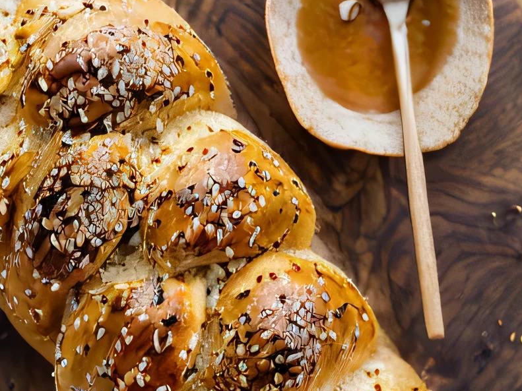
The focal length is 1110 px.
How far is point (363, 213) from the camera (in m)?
0.47
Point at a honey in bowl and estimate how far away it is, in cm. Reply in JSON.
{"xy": [369, 35], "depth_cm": 46.1}
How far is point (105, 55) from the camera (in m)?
0.40
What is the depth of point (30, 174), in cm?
40.2
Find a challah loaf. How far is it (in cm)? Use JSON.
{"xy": [167, 270], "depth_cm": 39.6}
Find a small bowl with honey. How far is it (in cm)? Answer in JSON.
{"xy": [359, 32], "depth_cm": 46.1}
